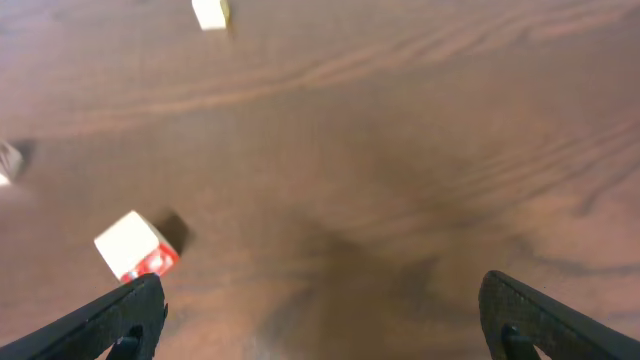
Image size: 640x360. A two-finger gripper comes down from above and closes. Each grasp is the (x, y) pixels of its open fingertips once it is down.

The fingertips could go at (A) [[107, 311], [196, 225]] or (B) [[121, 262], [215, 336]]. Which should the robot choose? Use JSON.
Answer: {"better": "A", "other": "finger_hits_object"}

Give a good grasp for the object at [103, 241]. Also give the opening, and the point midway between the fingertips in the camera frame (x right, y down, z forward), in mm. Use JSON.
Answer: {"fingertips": [[106, 224], [188, 288]], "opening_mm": 85, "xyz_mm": [-116, 51, 216]}

